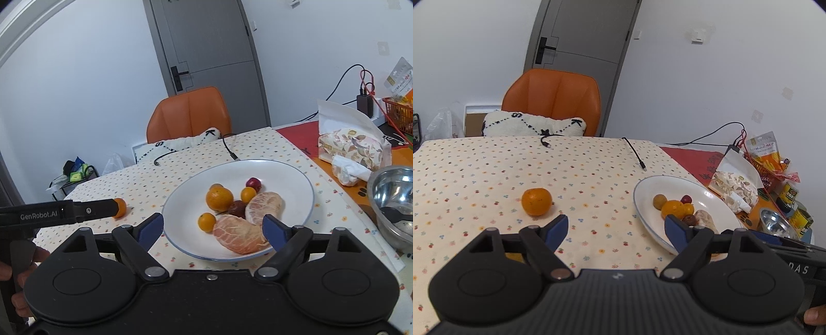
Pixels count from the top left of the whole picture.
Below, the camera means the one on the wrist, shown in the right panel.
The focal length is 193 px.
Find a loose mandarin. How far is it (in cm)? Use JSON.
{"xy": [536, 202], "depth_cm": 23.2}
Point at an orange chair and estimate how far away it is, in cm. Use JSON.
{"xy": [552, 100], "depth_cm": 84.5}
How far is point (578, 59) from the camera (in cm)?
143.7
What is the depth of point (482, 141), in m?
0.377
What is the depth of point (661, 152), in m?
0.593
